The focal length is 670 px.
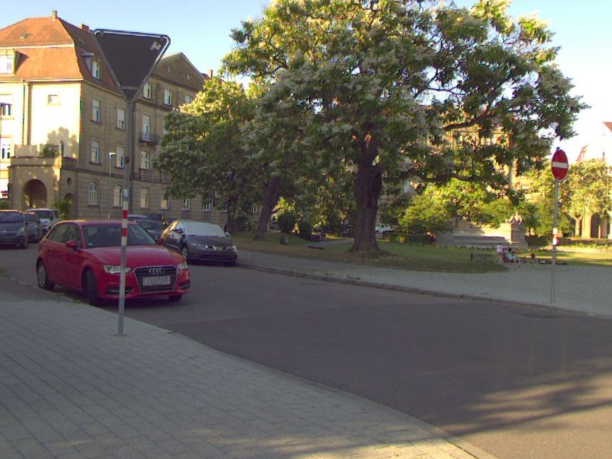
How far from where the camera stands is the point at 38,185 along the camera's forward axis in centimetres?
6181

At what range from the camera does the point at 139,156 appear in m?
73.4

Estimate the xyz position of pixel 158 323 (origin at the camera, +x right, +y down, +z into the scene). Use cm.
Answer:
(-207, 128, 920)

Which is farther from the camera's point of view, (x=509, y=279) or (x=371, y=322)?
(x=509, y=279)

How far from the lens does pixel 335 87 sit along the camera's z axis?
64.2ft

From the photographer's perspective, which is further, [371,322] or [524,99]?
[524,99]

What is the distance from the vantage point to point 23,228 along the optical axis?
26.7m

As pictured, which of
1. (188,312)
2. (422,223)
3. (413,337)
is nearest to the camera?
(413,337)

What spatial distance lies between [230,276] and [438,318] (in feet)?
23.2

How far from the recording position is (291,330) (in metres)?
8.97

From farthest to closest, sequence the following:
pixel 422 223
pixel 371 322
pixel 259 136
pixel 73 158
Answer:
pixel 422 223 > pixel 73 158 > pixel 259 136 > pixel 371 322

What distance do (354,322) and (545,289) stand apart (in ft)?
23.7

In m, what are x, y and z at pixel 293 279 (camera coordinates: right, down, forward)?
(-0.33, 1.18, 16.39)

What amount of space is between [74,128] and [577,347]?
196ft

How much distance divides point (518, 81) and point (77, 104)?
47.5m

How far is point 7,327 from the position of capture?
23.9 feet

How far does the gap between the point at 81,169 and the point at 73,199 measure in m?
3.01

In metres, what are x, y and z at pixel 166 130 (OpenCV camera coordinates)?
(-9.17, -6.25, 43.02)

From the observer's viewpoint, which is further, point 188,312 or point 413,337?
point 188,312

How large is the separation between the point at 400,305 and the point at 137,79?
19.9 ft

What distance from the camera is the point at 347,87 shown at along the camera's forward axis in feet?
64.5

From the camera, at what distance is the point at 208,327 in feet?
29.6

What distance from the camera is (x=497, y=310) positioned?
11.8 m
